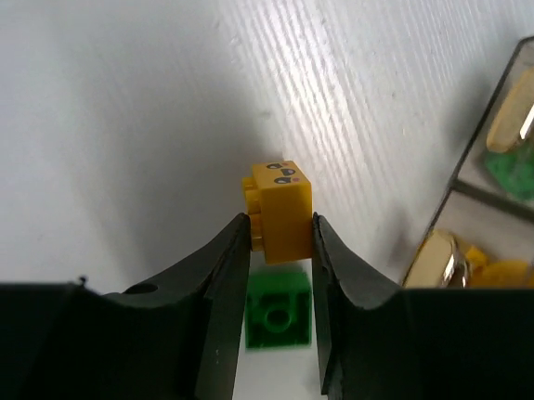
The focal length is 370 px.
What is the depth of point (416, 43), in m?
0.17
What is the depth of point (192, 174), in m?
0.17
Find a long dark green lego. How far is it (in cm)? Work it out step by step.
Pixel: (280, 297)
Edge pixels: (278, 274), (278, 347)
Size in pixels = 347 − 274 = 73 px
Physical size ≈ 3.4 cm
Distance = focal length × physical size ÷ size in pixels = 370 × 3.4 ÷ 73 = 17.2 cm
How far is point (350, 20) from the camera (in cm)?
16.6
